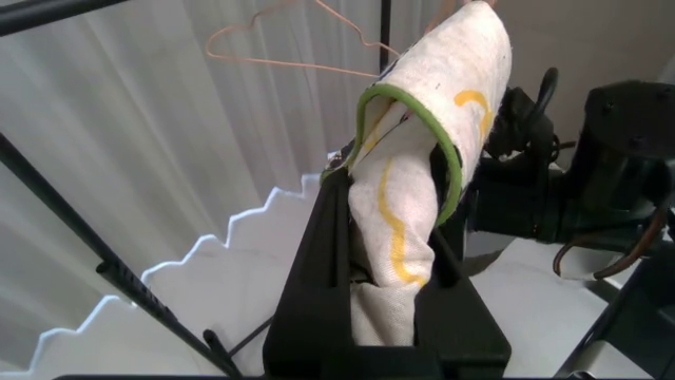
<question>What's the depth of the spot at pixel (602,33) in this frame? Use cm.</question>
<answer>129.1 cm</answer>
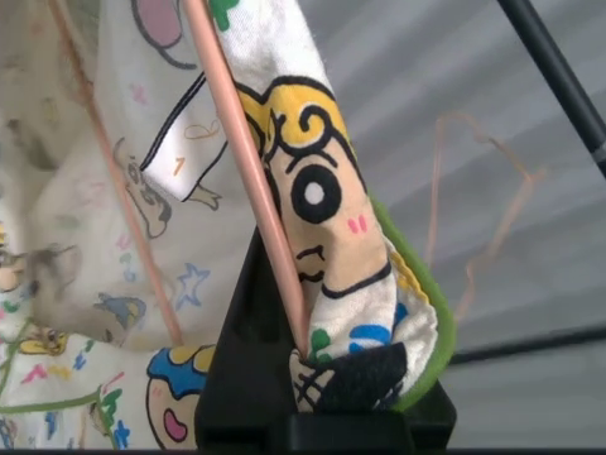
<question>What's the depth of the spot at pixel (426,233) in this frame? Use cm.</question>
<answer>121.2 cm</answer>
